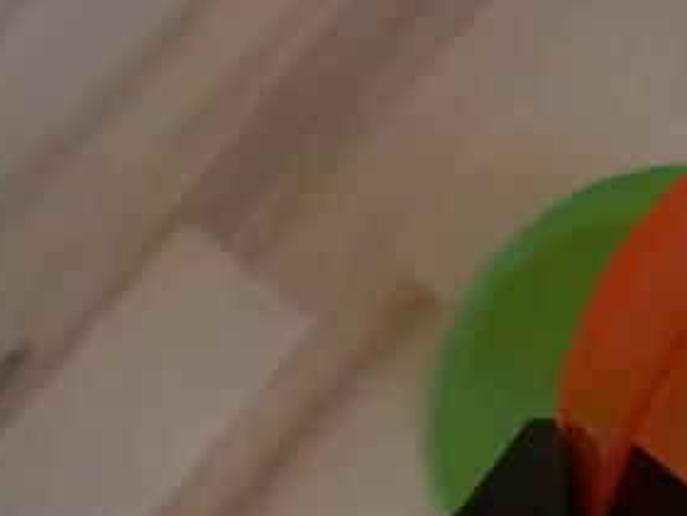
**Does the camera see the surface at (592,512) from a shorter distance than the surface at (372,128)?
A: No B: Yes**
B

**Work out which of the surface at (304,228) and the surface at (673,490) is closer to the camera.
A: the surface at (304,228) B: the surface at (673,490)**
B

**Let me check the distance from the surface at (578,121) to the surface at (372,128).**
5 cm

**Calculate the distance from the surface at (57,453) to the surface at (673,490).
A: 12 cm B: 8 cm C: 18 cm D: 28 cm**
C

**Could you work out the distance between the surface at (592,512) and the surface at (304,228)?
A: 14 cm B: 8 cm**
A

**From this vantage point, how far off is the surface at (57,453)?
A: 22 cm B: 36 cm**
A

